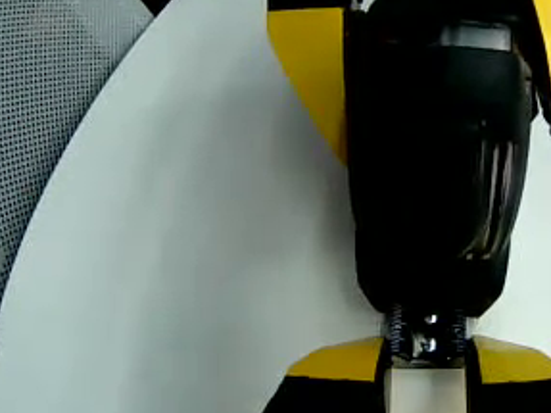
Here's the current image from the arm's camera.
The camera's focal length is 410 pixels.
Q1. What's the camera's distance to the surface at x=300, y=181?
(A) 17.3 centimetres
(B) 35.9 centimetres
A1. A

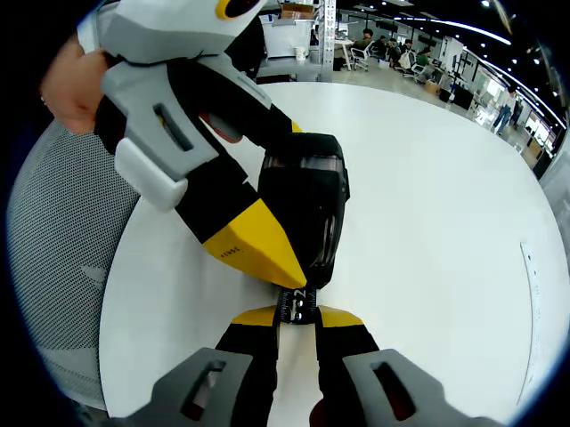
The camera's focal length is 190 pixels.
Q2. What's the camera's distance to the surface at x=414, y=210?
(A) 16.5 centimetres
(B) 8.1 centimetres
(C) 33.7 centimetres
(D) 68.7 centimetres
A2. A

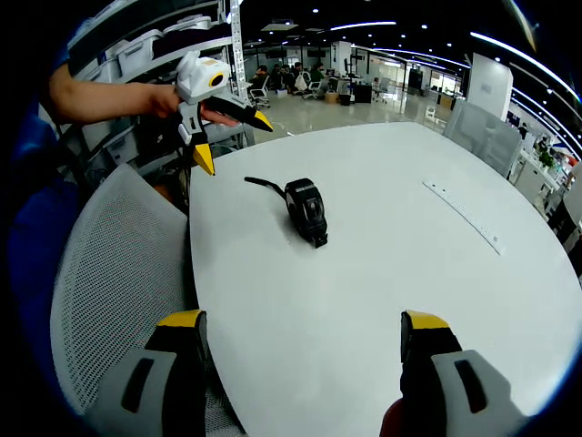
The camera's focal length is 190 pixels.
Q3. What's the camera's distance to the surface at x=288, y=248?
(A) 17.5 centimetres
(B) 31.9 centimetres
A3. B

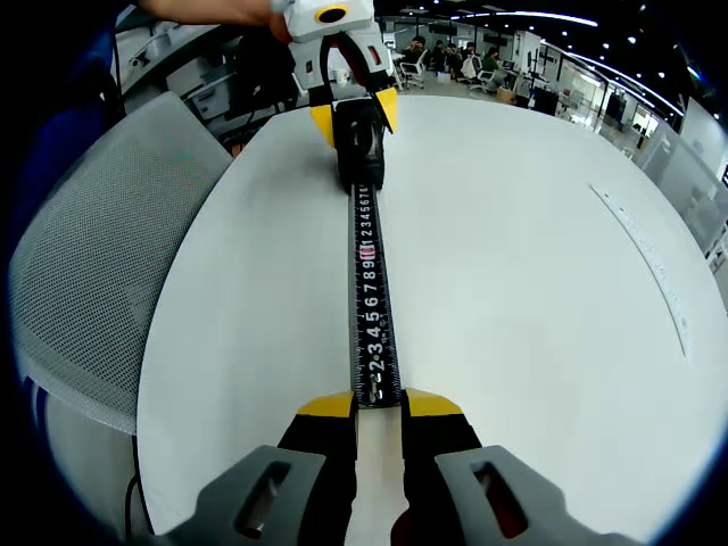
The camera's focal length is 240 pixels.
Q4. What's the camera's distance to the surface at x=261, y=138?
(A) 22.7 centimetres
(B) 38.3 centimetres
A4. B

